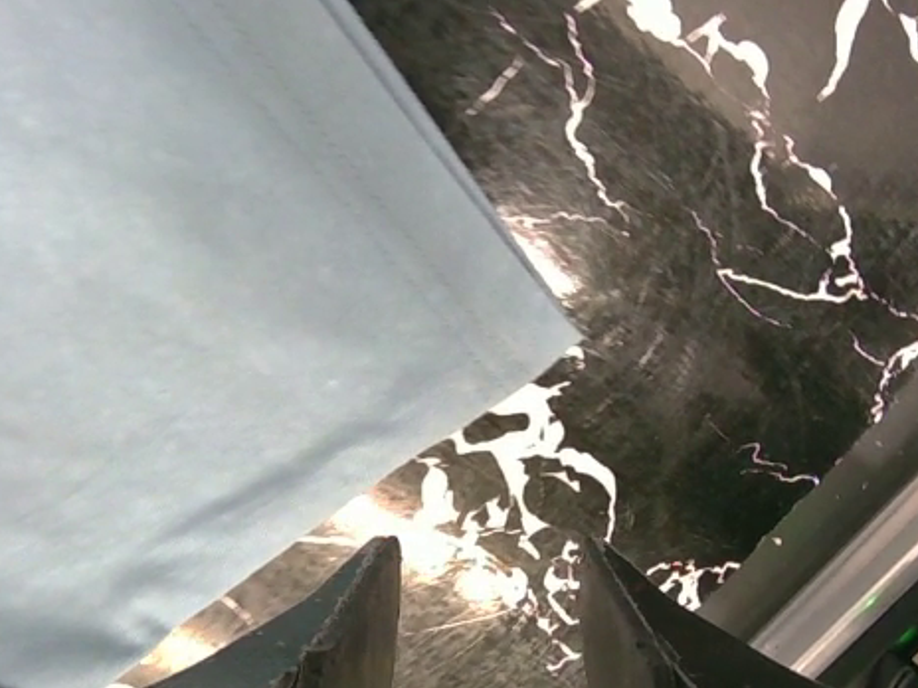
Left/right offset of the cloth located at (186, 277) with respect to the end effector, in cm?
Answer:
6.8 cm to the left
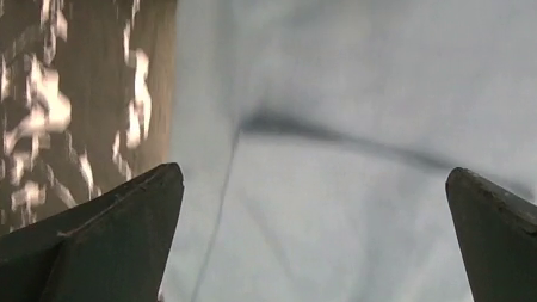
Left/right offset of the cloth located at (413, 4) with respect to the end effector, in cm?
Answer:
5.0 cm to the right
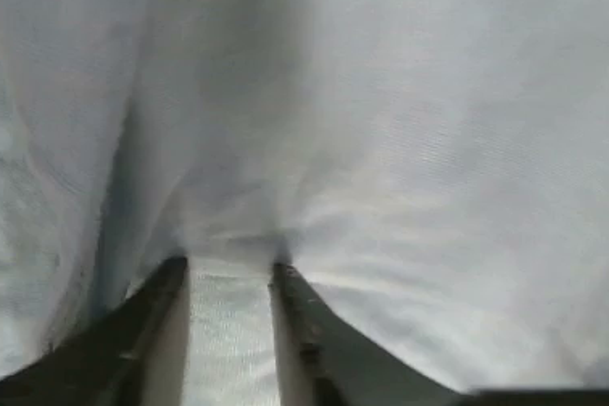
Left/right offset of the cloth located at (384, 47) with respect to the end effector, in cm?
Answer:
3.1 cm to the right
